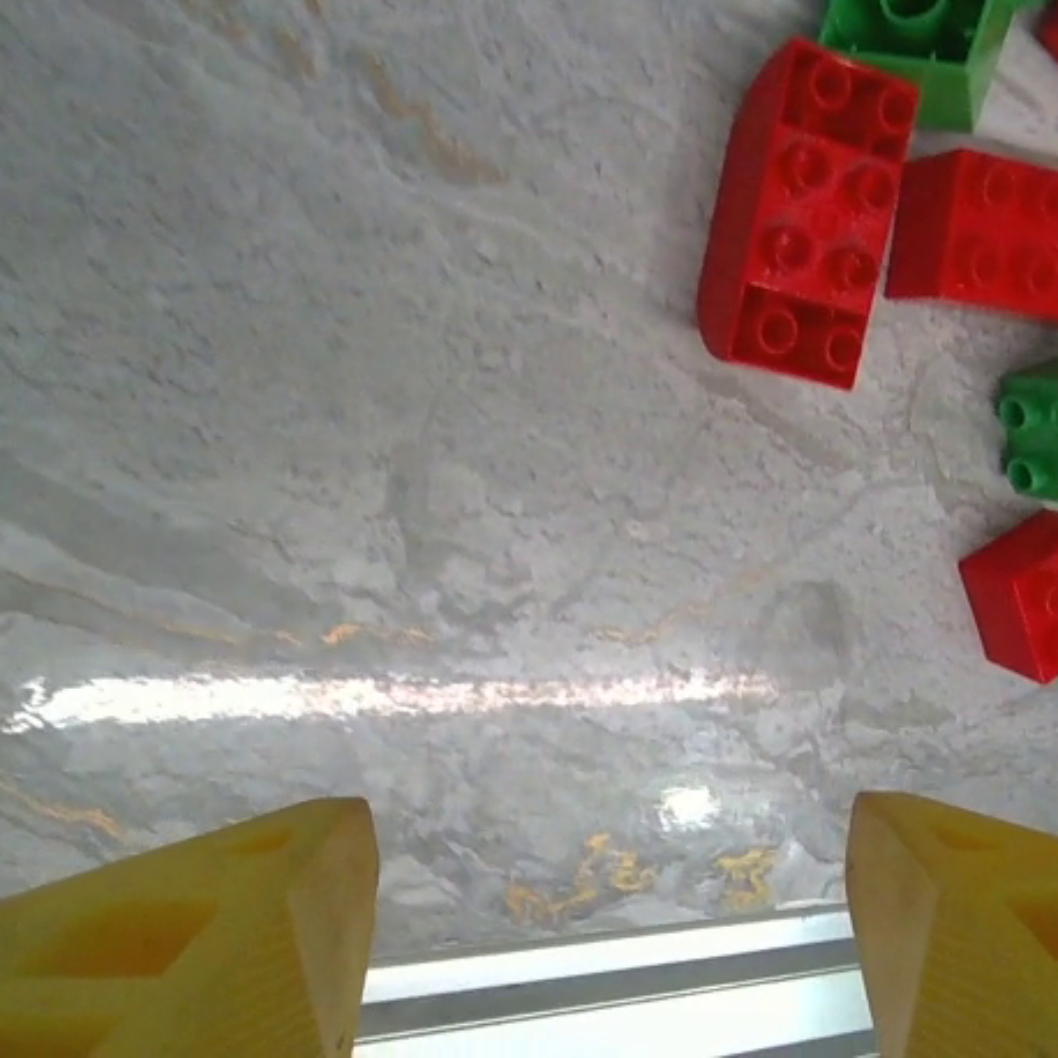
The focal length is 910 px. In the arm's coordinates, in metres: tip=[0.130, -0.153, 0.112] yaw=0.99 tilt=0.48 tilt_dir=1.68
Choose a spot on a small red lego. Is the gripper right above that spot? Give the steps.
Small red lego: at (1047, 599)
Going straight down, the gripper lands at: (424, 608)
Error right in the picture ~ 0.143 m
Error up in the picture ~ -0.007 m
Picture right, in the arm's axes = (cos(yaw), sin(yaw)) = (cos(0.99), sin(0.99)) = (0.549, 0.836)
Picture up, in the arm's axes = (-sin(yaw), cos(yaw)) = (-0.836, 0.549)
Move = error right * picture right + error up * picture up = 0.143 * (0.549, 0.836) + (-0.007) * (-0.836, 0.549) = (0.084, 0.116) m
Target = tip + move = (0.130, -0.153) + (0.084, 0.116) = (0.214, -0.037) m
Length of the move = sqrt(0.084**2 + 0.116**2) = 0.143 m
Lined up (within 0.02 m)? 0.143 >= 0.02, so no
